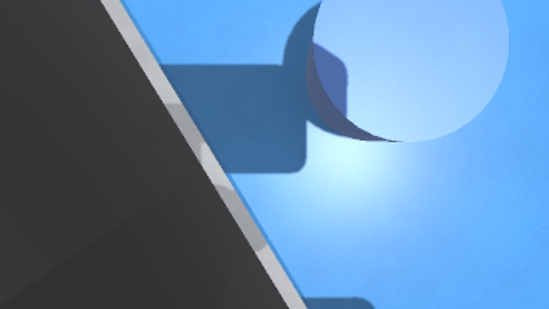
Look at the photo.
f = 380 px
**Can you see whether the cylinder at x=407, y=45 or point x=268, y=14 is farther from the camera?**
point x=268, y=14

**Compute the depth of point x=286, y=206 in camera coordinates. (Unit: centimeters) Number only.**
14

**Between point x=70, y=71 and point x=122, y=78, which is nearer the lens?**
point x=70, y=71

**which is nearer, point x=204, y=213 or point x=133, y=235**
point x=133, y=235

**How far back from the lens is point x=305, y=95? (Unit: centimeters) Number only.**
14

